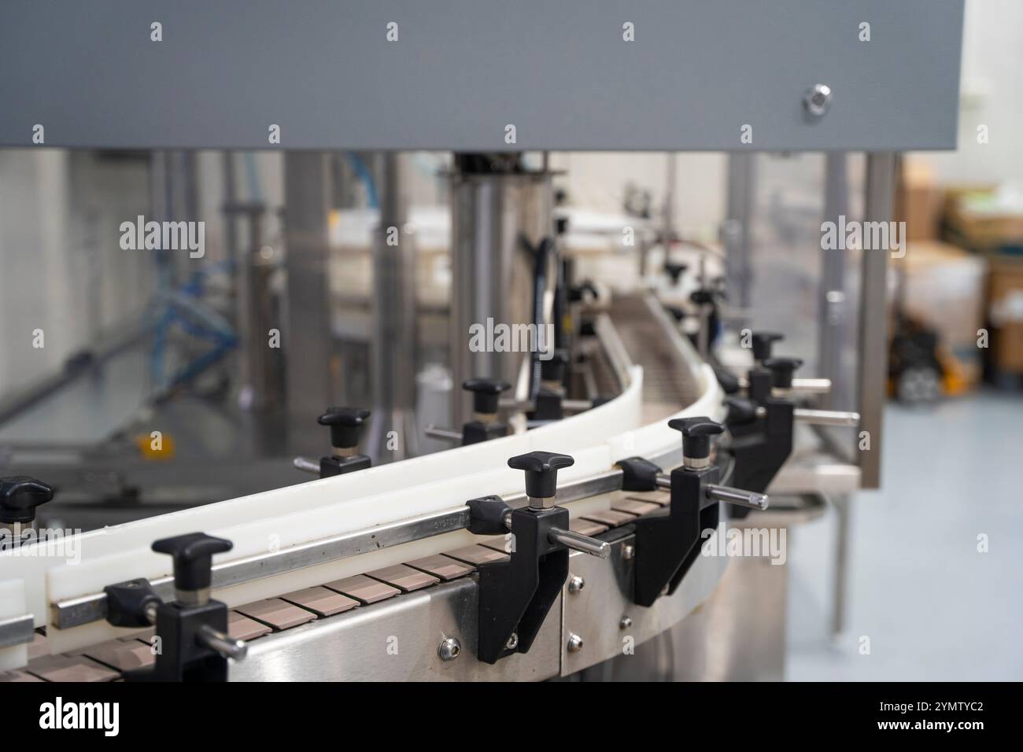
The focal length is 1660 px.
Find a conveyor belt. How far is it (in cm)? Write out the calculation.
Pixel: (653, 358)
Edge pixels: (624, 296), (676, 411)
Size in pixels = √((676 - 624)² + (411 - 296)²) = 126 px
Physical size ≈ 14.2 cm
Depth = focal length × physical size / size in pixels = 1660 × 14.2 / 126 = 187.1 cm
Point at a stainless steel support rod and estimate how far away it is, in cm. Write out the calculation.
Pixel: (825, 417)
Edge pixels: (792, 414), (858, 419)
Size in pixels = √((858 - 792)² + (419 - 414)²) = 66 px
Physical size ≈ 6.1 cm
Depth = focal length × physical size / size in pixels = 1660 × 6.1 / 66 = 153.4 cm
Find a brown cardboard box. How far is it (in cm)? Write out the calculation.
Pixel: (947, 298)
Edge pixels: (925, 241), (979, 380)
Size in pixels = √((979 - 925)² + (380 - 241)²) = 149 px
Physical size ≈ 44.5 cm
Depth = focal length × physical size / size in pixels = 1660 × 44.5 / 149 = 495.8 cm
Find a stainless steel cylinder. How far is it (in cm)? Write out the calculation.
Pixel: (493, 270)
Edge pixels: (460, 424), (505, 172)
Size in pixels = √((505 - 460)² + (424 - 172)²) = 256 px
Physical size ≈ 26.9 cm
Depth = focal length × physical size / size in pixels = 1660 × 26.9 / 256 = 174.4 cm
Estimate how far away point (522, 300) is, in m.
1.753
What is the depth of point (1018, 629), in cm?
282.7
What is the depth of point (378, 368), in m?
2.861
